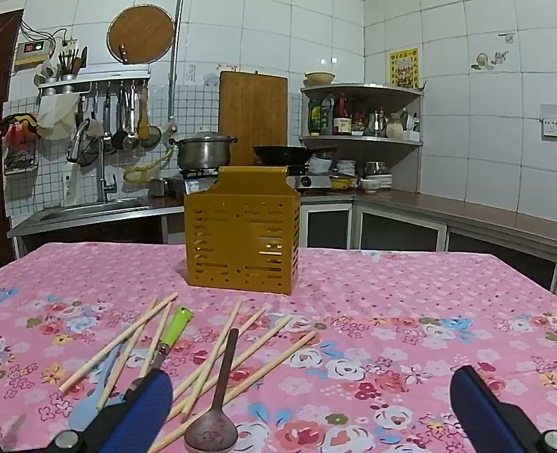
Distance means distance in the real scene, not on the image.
Straight-line distance, the spot at pixel (179, 13) to the spot at pixel (395, 58): 138 cm.
The distance from the camera to the spot at pixel (195, 45) is 167 cm.
From where the picture was taken, the spot at pixel (323, 177) is about 162 cm away.
Of the spot at pixel (349, 301) and the spot at pixel (395, 58), the one in front from the camera's view is the spot at pixel (349, 301).
Comparing the spot at pixel (179, 13) and the spot at pixel (405, 360), the smaller distance from the camera belongs to the spot at pixel (405, 360).
Along the camera's viewing axis, the spot at pixel (351, 67) is 219 cm out.
